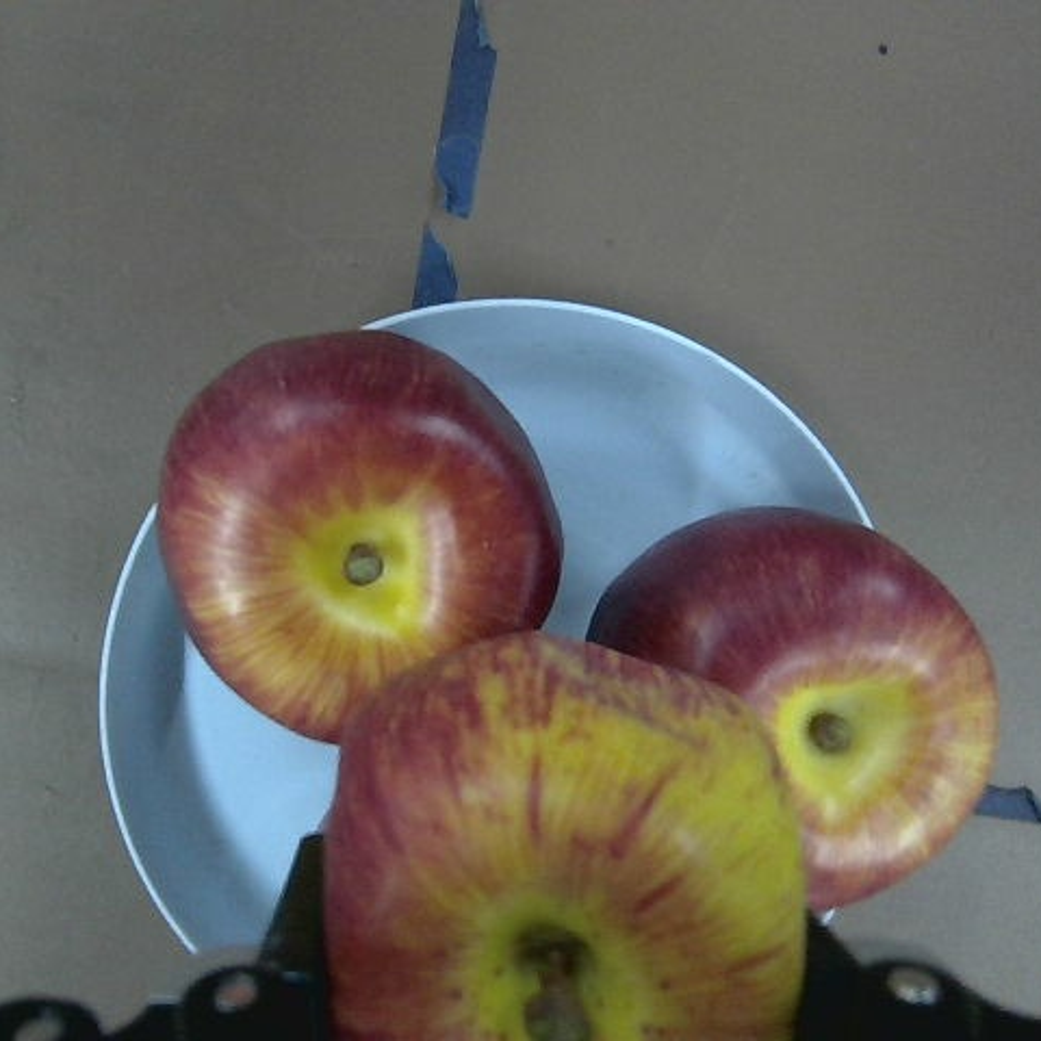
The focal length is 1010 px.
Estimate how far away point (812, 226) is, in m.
0.234
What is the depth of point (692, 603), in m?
0.185
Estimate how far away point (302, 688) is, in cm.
17.0
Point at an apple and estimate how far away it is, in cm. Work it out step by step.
Location: (562, 844)
Edges: (326, 836), (797, 836)
Apparent size = 797 - 326 = 471 px
Actual size ≈ 5.8 cm
Depth = focal length * actual size / apparent size = 1010 * 5.8 / 471 = 12.4 cm
